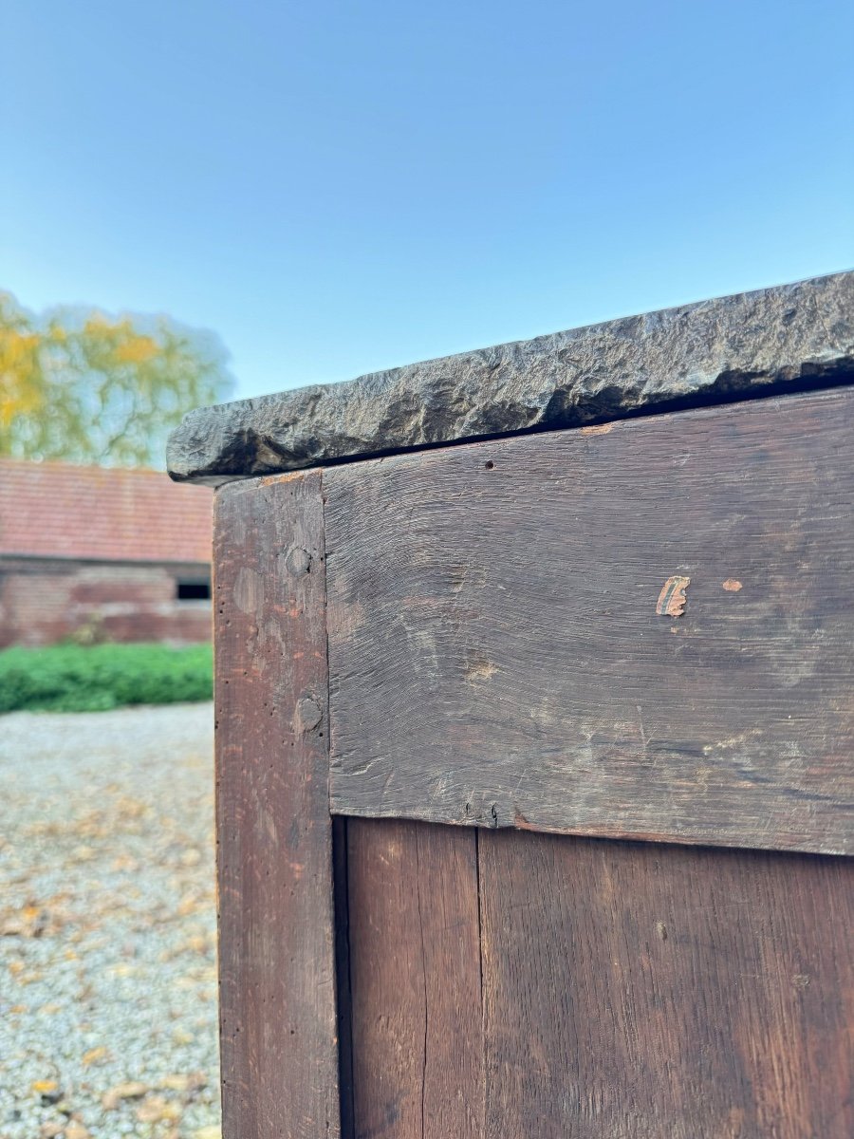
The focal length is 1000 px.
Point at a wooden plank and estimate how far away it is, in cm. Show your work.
Pixel: (273, 814)
Edges: (269, 482), (278, 1138)
Apparent size = √((278 - 269)² + (1138 - 482)²) = 656 px
Actual size ≈ 34.0 cm
Distance from the camera = focal length · actual size / apparent size = 1000 · 34.0 / 656 = 51.8 cm
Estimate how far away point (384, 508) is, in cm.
49.7
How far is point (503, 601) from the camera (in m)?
0.466
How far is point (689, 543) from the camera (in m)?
0.435
